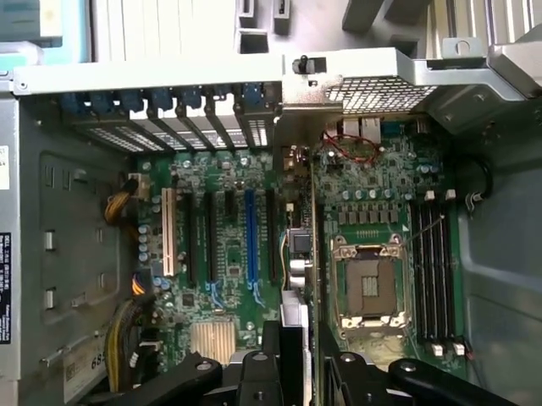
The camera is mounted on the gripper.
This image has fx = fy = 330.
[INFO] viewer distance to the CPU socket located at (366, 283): 0.33 m
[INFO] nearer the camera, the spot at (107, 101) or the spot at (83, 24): the spot at (107, 101)
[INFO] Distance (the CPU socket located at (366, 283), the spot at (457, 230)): 0.11 m
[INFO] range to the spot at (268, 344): 0.11 m
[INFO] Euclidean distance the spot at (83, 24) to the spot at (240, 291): 0.31 m
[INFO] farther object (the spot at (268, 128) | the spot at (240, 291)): the spot at (240, 291)
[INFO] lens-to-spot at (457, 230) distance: 0.33 m
